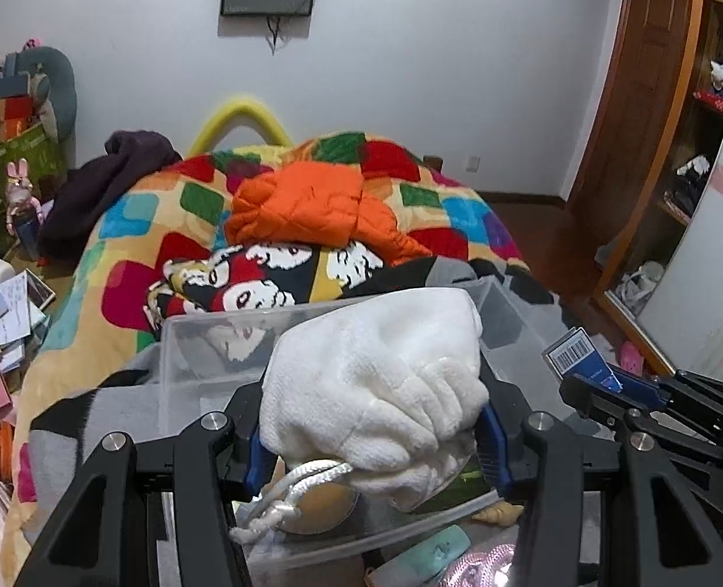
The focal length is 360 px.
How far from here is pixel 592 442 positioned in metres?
0.069

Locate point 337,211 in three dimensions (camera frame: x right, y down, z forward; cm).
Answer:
(-3.2, -10.7, 45.9)

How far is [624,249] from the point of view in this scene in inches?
47.38

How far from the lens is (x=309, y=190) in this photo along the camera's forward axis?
1.602ft

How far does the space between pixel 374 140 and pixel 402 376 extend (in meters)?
0.931

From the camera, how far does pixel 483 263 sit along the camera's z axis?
582 millimetres

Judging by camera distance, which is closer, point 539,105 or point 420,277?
point 420,277

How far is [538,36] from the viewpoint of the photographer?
1439 millimetres

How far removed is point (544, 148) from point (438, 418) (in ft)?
8.011

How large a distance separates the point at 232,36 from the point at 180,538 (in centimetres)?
170.5

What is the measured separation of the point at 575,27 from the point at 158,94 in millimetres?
2333

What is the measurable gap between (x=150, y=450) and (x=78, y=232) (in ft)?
2.723

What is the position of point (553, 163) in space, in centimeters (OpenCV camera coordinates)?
(132.1, -87.6, 208.7)

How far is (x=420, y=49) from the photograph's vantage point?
1.424 metres

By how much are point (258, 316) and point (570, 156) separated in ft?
8.469

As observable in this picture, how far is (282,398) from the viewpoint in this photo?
0.083m

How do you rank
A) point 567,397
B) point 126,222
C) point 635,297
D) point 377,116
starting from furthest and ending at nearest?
1. point 377,116
2. point 635,297
3. point 126,222
4. point 567,397

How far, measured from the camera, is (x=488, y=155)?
6.382ft

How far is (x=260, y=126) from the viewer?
150.7 centimetres

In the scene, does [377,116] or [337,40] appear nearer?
[337,40]

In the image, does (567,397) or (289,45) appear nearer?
(567,397)

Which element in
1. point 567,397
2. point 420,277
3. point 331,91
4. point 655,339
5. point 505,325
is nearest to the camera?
point 567,397

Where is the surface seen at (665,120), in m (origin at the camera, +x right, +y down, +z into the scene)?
(1.652, -0.903, 1.242)
